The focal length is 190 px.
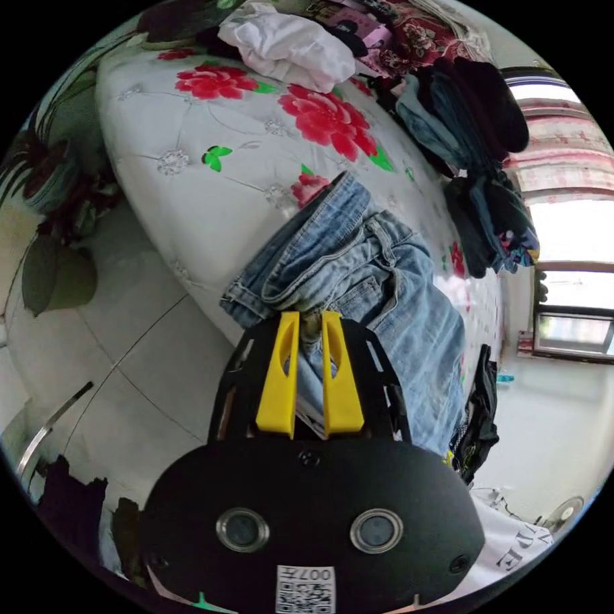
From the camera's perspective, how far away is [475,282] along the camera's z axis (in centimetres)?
65.5

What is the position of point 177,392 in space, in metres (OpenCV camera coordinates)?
(-0.702, 0.453, 0.827)

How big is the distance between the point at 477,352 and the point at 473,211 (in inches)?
27.93

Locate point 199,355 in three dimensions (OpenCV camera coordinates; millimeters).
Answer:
(-577, 257, 906)

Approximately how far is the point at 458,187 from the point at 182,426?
1679 mm

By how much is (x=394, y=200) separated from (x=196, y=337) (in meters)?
1.023

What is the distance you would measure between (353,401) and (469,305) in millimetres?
833

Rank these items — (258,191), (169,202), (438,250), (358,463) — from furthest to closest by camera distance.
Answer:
(438,250), (258,191), (169,202), (358,463)

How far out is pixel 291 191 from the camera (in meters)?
0.213

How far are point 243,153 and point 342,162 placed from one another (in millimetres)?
162

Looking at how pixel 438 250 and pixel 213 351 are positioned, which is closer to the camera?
pixel 438 250

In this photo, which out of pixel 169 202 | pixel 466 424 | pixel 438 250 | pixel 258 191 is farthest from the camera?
pixel 466 424

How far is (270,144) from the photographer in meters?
0.197

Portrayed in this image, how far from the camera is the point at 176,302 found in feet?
2.826

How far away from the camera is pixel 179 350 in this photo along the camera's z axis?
846 mm

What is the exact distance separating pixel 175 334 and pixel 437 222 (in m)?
1.189

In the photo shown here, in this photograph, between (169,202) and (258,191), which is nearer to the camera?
(169,202)

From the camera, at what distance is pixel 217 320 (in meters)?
0.205

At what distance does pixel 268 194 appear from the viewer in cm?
19.6

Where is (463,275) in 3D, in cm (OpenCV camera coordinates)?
(57.1, -11.9, 54.7)

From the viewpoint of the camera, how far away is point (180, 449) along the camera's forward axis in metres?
0.772

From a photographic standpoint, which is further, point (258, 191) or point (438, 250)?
point (438, 250)

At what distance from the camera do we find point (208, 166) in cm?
16.1
